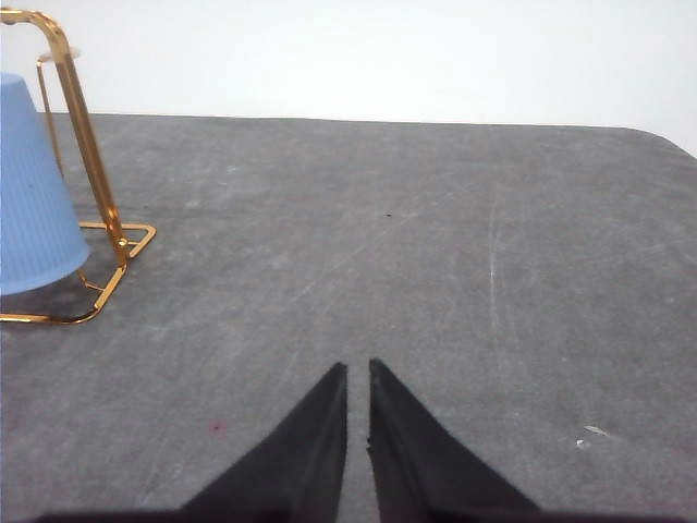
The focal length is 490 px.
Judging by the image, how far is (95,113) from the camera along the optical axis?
700 millimetres

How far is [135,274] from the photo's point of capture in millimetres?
367

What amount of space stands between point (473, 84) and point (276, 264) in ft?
1.414

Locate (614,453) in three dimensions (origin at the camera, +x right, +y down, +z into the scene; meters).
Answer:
(0.127, 0.096, 0.244)

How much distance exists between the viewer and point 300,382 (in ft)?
0.916

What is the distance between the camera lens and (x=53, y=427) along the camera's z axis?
0.250 m

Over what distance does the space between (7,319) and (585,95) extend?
0.687m

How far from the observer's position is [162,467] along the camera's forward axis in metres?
0.233

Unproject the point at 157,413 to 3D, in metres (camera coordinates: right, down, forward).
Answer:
(-0.105, 0.080, 0.260)

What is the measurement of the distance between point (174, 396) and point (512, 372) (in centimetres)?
19.2

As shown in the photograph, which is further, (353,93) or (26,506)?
(353,93)

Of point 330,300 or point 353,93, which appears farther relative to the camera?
point 353,93

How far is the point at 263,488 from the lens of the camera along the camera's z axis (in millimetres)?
71

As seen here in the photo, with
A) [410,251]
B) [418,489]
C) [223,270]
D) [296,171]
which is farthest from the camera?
[296,171]

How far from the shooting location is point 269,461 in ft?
0.258

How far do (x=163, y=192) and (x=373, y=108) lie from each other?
326 millimetres

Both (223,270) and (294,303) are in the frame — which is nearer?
(294,303)

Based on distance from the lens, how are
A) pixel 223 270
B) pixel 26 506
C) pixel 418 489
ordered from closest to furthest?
pixel 418 489
pixel 26 506
pixel 223 270

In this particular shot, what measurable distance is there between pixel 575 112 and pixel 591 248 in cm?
34.7

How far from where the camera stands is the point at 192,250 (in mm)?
396

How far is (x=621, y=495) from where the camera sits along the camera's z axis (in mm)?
226

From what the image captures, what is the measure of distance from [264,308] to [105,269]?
0.433 feet

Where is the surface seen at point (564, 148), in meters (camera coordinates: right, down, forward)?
(0.259, -0.140, 0.620)
